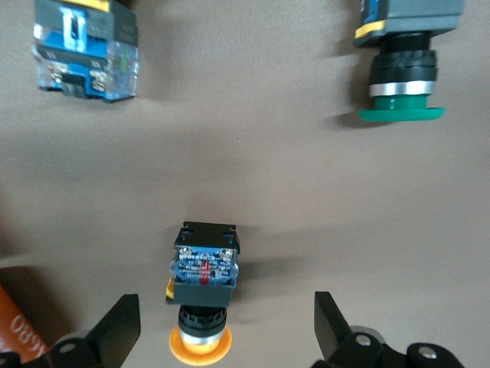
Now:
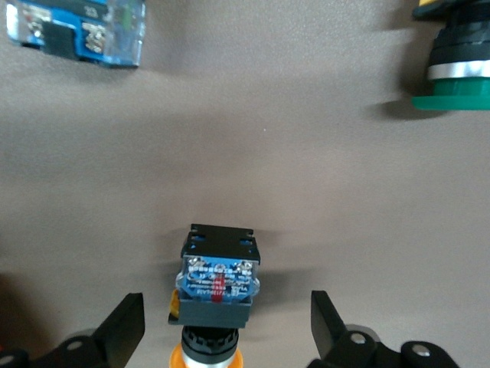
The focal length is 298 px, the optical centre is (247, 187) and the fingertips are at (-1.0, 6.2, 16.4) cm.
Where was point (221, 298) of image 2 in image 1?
[208, 281]
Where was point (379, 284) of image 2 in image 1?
[351, 270]
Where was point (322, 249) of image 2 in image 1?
[298, 240]
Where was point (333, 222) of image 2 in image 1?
[305, 217]
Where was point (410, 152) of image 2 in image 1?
[366, 155]
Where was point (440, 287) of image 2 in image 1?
[406, 273]
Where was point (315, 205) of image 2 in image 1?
[287, 202]
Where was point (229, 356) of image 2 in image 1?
[218, 331]
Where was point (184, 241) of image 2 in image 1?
[177, 235]
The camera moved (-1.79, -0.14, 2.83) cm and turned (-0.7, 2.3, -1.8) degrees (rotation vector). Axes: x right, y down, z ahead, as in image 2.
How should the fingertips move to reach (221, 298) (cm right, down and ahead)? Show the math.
Same point in image 1: (208, 281)
Lens distortion: small
Without the rotation = (208, 281) rotated by (0.7, -2.3, 1.8) degrees = (193, 276)
Shift in x = 193 - 221 = -28 px
Pixels from centre = 193 - 247 = -54 px
Depth = (focal length * move right - pixels from centre * move ahead) / shift = (298 * (-1.79) - (-54) * 2.83) / (-28) = (-533.42 - (-152.82)) / (-28) = -380.6 / (-28) = 13.6 cm
Right of the camera = (x - centre x) * depth / focal length = (221 - 247) * 13.6 / 298 = -1.2 cm
Down from the camera = (y - centre y) * depth / focal length = (298 - 187) * 13.6 / 298 = 5.1 cm
From the fingertips = (right, down, depth) - fingertips = (-1.2, 5.1, 13.6) - (-1.0, 6.2, 16.4) = (-0.2, -1.1, -2.8) cm
If I closed now, would that point be between the fingertips? maybe
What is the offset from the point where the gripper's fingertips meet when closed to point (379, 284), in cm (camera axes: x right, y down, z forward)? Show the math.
Same point in image 1: (351, 270)
Lens distortion: small
Without the rotation = (351, 270) rotated by (0.7, -2.3, 1.8) degrees = (335, 268)
Shift in x = 335 - 379 = -44 px
Pixels from centre = 335 - 247 = 88 px
Depth = (focal length * move right - pixels from centre * move ahead) / shift = (298 * (-1.79) - 88 * 2.83) / (-44) = (-533.42 - 249.04) / (-44) = -782.46 / (-44) = 17.8 cm
Right of the camera = (x - centre x) * depth / focal length = (379 - 247) * 17.8 / 298 = 7.9 cm
Down from the camera = (y - centre y) * depth / focal length = (284 - 187) * 17.8 / 298 = 5.8 cm
From the fingertips = (right, down, depth) - fingertips = (7.9, 5.8, 17.8) - (-1.0, 6.2, 16.4) = (8.9, -0.4, 1.4) cm
If I closed now, would that point be between the fingertips? no
